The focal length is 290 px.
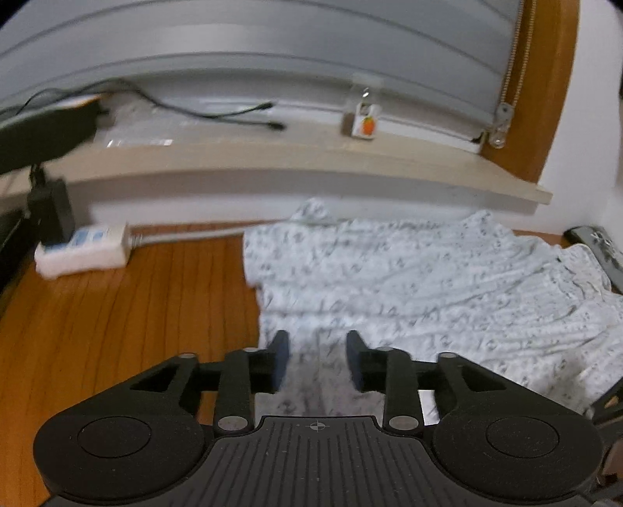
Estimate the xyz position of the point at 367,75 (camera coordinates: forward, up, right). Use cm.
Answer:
(31.2, 24.4, 6.3)

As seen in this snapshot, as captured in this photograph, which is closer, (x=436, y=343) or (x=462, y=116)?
(x=436, y=343)

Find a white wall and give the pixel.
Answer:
[584, 117]

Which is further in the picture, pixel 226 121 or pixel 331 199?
pixel 331 199

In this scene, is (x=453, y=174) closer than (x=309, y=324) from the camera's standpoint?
No

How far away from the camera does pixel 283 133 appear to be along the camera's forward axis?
1.020 feet

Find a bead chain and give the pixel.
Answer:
(513,52)

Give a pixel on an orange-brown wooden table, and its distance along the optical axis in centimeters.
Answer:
(128,312), 22.0 centimeters

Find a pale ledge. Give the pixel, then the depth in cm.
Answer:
(311, 155), 29.2 cm

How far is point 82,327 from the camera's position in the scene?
192 millimetres

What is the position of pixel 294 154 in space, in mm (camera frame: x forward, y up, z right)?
(286, 116, -25)

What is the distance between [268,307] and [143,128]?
0.250 meters

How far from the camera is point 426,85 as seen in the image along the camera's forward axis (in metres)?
0.362

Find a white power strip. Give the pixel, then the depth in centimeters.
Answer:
[84, 249], 23.1 centimeters

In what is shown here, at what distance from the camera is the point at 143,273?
0.260 meters

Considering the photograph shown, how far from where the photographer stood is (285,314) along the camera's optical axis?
8.72 inches

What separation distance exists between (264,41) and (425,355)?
39.1 centimetres

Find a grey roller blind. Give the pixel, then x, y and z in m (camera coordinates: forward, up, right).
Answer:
(273, 46), at (0.285, 0.275, -0.057)

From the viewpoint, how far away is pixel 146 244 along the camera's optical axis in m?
0.295

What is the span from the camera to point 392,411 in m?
0.065

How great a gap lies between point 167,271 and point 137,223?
11.1cm

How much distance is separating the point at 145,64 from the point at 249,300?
1.051 ft

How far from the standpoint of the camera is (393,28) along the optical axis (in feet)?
0.968
